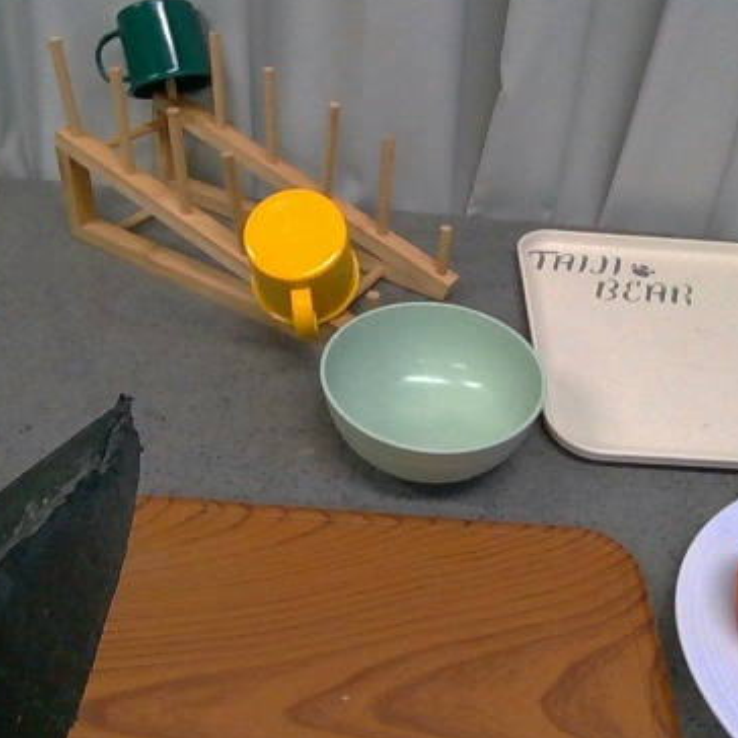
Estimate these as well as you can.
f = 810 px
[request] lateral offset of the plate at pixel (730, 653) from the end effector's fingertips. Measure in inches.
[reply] 5.9 inches to the right.
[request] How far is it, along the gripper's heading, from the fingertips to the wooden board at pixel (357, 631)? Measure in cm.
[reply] Roughly 17.8 centimeters.
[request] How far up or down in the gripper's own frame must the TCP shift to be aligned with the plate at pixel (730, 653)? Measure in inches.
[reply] For the arm to point straight at the plate at pixel (730, 653), its up/down shift in the gripper's own frame is 10.7 inches down.
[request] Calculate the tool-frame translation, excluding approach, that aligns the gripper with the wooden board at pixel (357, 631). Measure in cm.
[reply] You'd move 2.7 centimeters to the left and 27.3 centimeters down.
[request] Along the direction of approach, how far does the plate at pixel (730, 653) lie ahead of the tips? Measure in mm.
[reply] 164 millimeters.
